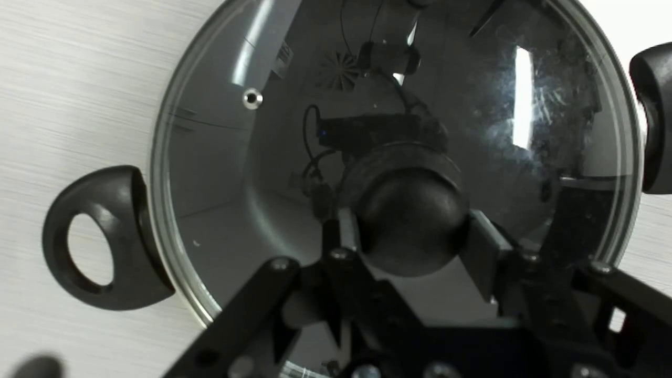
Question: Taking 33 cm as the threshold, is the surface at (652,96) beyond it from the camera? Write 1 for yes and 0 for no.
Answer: 0

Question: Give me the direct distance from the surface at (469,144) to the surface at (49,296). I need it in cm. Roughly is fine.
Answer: 36 cm

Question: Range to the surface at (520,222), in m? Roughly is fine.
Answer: 0.21 m

